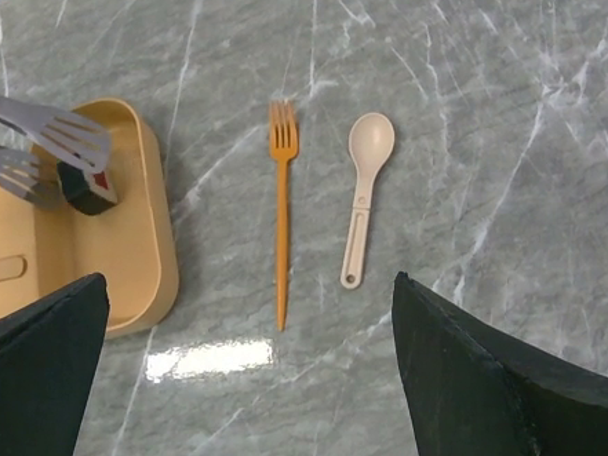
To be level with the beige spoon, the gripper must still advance 23 cm.
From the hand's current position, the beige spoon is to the right.
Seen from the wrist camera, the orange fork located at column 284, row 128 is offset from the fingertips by 2 cm right.
